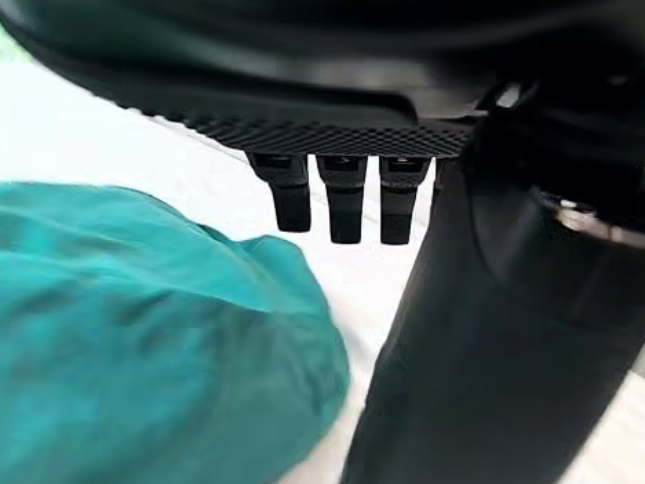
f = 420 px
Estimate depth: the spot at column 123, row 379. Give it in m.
0.116

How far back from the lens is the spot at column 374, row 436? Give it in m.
0.071

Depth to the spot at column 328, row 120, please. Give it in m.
0.068

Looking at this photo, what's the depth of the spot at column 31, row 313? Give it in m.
0.106

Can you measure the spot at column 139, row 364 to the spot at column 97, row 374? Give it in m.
0.010

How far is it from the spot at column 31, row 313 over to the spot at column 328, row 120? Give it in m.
0.085

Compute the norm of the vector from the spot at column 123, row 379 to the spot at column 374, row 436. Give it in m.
0.073

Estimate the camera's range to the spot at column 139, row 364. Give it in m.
0.120

